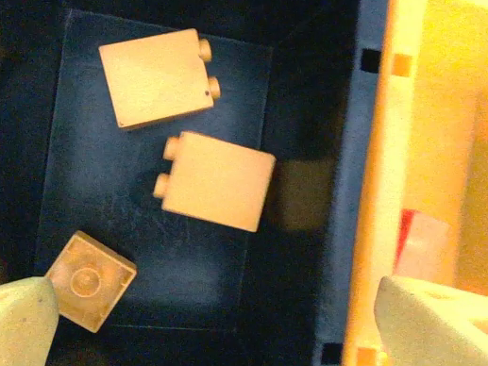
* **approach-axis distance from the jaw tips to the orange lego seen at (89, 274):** 5.2 centimetres
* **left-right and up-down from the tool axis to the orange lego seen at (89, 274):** 5.3 centimetres to the left, then 4.2 centimetres down
